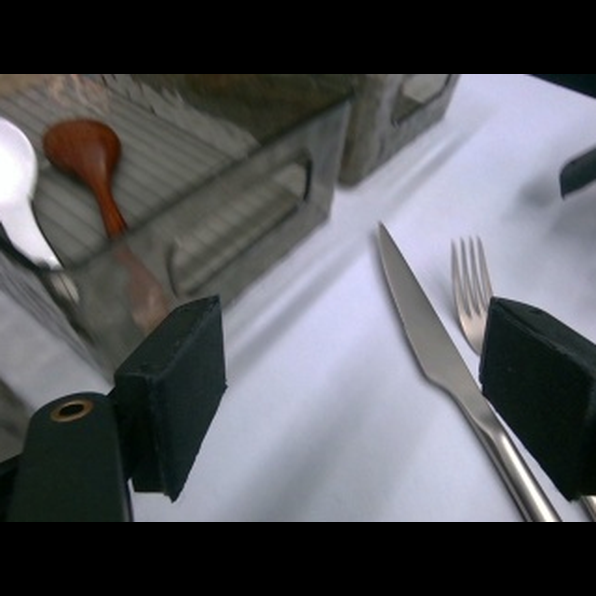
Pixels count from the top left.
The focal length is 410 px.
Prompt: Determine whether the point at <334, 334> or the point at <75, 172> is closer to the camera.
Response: the point at <334, 334>

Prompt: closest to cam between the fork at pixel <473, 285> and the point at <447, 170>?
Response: the fork at pixel <473, 285>

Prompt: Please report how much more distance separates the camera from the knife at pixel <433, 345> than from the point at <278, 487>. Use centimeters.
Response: around 3.7cm

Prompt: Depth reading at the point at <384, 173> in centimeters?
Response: around 27.7cm

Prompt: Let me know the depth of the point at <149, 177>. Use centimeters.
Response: around 25.2cm

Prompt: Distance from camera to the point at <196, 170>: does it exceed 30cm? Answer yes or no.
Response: no

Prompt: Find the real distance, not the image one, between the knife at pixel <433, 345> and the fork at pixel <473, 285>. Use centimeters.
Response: around 4.8cm

